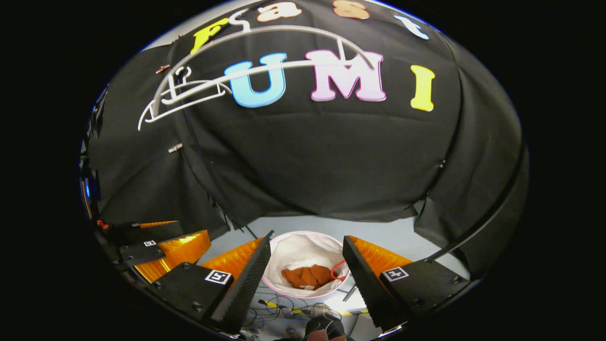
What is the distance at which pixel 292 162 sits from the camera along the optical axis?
0.793 m

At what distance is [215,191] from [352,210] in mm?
1019

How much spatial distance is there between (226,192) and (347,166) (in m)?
0.876

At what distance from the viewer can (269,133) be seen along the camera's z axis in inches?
27.72

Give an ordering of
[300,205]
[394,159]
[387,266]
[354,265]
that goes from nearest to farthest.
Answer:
[387,266] → [354,265] → [394,159] → [300,205]

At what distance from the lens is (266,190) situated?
97.6 cm

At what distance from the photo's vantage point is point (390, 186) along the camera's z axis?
0.836m

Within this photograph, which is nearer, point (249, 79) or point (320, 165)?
point (249, 79)

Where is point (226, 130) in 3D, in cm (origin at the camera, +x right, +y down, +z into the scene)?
(-42.3, -26.5, 70.9)

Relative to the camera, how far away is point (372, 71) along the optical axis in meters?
0.469

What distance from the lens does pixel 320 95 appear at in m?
0.572

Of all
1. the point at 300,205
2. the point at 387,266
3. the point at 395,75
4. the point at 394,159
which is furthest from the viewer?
the point at 300,205

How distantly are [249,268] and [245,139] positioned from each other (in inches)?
29.80

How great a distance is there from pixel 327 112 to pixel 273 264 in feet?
2.662

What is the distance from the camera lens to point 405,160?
719 millimetres

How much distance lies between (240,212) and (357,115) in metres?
1.163

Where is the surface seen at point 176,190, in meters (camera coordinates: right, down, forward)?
(-0.942, 0.136, 0.817)

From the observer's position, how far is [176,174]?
2.636 ft

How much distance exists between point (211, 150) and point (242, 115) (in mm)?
340

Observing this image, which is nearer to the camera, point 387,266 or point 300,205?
point 387,266

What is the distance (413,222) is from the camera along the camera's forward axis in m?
0.893

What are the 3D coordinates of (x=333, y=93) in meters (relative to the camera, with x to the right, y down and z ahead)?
(0.122, -0.394, 0.560)
